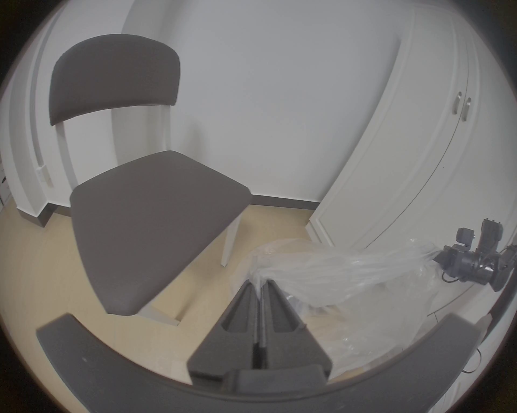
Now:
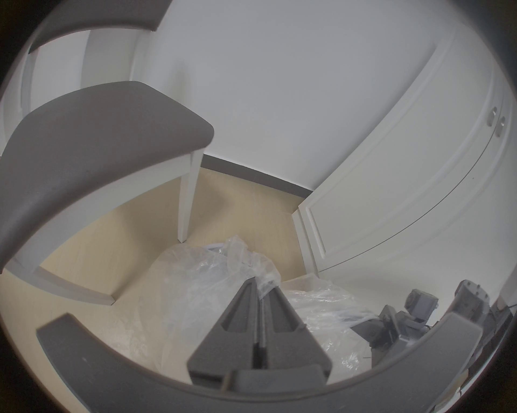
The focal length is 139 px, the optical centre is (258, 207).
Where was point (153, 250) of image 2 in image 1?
[204, 276]
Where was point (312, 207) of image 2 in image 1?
[321, 217]
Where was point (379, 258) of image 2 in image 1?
[380, 247]
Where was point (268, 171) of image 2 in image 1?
[278, 195]
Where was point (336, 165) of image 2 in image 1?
[334, 176]
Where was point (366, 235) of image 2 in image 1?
[366, 232]
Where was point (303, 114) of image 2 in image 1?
[298, 144]
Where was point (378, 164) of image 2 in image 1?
[365, 174]
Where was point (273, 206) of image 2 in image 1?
[288, 222]
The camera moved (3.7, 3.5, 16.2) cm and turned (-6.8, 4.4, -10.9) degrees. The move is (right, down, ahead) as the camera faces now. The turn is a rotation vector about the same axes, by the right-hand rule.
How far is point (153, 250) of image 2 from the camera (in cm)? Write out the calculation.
Same point in image 1: (204, 276)
Lens distortion: too large to triangulate
Depth ≈ 40.6 cm
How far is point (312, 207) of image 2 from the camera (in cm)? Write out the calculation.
Same point in image 1: (321, 217)
Lens distortion: small
Corrected for the turn = (321, 217) rotated by (6.8, -4.4, 10.9) degrees = (307, 211)
Shift in x = 307 - 312 = -5 px, too small to triangulate
Depth ≈ 72.1 cm
